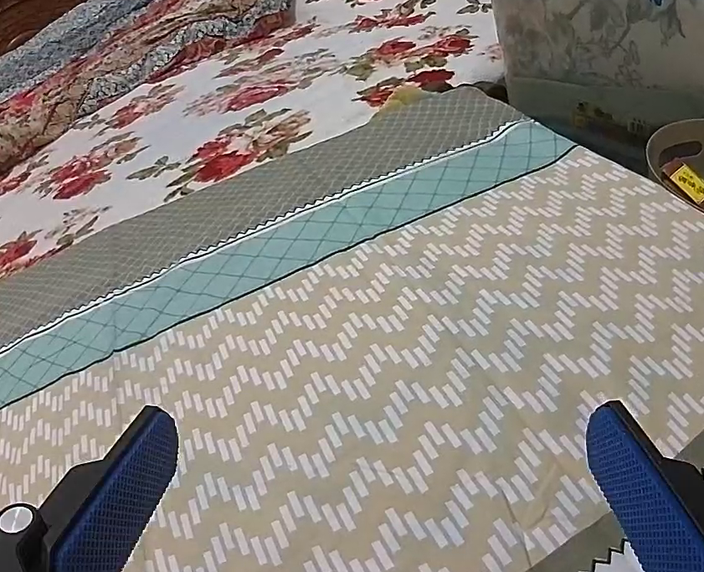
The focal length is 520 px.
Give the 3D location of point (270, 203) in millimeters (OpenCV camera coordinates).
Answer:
(-83, -83, 512)

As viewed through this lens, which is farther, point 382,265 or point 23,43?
point 23,43

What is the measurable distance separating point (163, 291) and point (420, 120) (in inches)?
14.09

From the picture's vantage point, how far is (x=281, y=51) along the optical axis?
124.3 centimetres

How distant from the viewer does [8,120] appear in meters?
1.212

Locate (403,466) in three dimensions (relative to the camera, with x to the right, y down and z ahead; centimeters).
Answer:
(2.7, 9.6, 26.0)

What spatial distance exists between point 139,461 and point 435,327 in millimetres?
255

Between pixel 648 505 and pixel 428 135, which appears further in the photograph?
pixel 428 135

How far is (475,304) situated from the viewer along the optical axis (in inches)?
13.26

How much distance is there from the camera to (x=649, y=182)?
15.30 inches

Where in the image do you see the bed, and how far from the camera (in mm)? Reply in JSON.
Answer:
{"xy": [365, 347], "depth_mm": 330}

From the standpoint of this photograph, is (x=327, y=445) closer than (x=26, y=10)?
Yes

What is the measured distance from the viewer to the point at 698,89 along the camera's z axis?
1.602 ft

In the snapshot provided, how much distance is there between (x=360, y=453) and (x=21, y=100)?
5.453 feet

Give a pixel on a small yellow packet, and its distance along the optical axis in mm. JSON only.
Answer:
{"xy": [687, 183], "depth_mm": 379}

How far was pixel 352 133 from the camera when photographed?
608 mm

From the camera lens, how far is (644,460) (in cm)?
8.3

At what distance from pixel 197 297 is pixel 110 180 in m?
0.594

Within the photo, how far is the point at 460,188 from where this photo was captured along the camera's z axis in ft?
1.491
